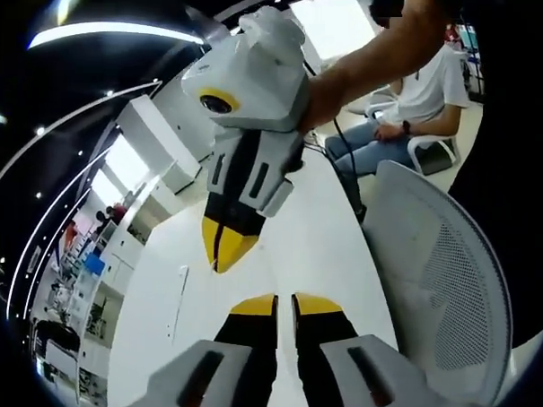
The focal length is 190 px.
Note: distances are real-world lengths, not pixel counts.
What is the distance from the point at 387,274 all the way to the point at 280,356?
0.26 meters

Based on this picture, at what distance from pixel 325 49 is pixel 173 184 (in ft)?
15.25

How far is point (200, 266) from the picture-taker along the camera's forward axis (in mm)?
593

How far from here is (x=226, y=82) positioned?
8.8 cm

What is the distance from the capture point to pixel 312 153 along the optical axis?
2.426ft

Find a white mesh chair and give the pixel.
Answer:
[447,295]

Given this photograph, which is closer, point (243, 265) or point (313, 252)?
point (313, 252)

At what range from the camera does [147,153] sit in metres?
3.64

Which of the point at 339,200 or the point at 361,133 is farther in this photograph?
the point at 361,133

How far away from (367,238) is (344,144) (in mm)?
784

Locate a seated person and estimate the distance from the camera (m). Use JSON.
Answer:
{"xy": [419, 89], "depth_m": 0.549}

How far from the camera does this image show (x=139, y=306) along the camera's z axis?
61.6cm

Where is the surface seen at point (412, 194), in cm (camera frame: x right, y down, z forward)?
(21.9, -1.4, 23.8)

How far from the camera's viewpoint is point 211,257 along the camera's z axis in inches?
6.27

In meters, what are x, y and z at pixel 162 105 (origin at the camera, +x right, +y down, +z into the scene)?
(-2.876, -2.560, 3.916)

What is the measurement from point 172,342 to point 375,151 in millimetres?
1079

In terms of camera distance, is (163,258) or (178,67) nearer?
(163,258)

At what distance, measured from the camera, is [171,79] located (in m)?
3.58

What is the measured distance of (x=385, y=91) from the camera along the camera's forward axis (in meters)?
1.32
